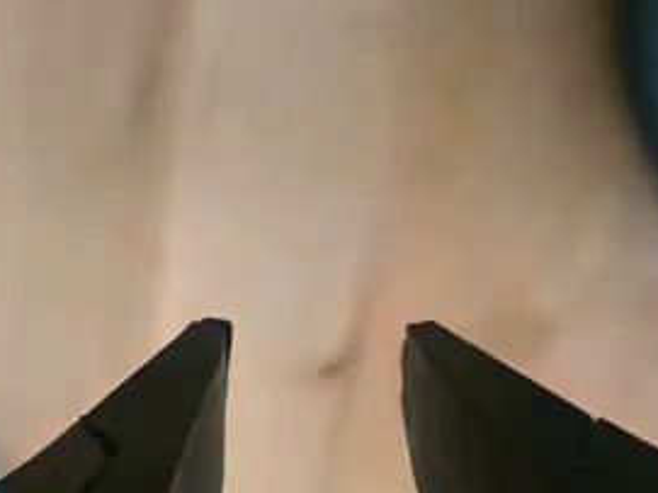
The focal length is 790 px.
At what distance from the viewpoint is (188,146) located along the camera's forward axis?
161 mm

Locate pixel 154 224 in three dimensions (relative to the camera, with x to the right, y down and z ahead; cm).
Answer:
(-3.7, -0.5, 16.6)

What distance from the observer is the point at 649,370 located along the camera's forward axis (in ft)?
0.631

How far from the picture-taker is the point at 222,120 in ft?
0.527

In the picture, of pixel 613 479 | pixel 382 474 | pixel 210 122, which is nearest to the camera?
pixel 613 479

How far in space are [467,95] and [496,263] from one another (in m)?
0.038

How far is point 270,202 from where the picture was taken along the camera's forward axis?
0.549ft

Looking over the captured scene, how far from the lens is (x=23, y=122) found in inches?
6.10

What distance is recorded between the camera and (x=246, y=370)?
179 millimetres

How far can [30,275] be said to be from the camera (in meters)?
0.165

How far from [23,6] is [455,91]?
88 millimetres

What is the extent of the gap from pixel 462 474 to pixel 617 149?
10.9cm

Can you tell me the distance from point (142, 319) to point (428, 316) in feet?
0.210

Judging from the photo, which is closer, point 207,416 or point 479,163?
point 207,416

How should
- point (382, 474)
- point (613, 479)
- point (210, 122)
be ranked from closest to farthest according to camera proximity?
point (613, 479) → point (210, 122) → point (382, 474)

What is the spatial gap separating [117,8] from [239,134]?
0.035 metres

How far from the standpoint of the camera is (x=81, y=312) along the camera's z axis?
17.0 cm

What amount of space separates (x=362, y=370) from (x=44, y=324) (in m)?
0.072

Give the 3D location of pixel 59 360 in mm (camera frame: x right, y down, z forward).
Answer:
(-60, 25, 173)

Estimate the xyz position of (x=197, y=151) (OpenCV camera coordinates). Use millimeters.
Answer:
(-27, -20, 162)

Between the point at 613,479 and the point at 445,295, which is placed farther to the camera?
the point at 445,295

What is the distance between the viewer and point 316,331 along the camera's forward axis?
0.586ft

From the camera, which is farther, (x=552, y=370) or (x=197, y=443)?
(x=552, y=370)
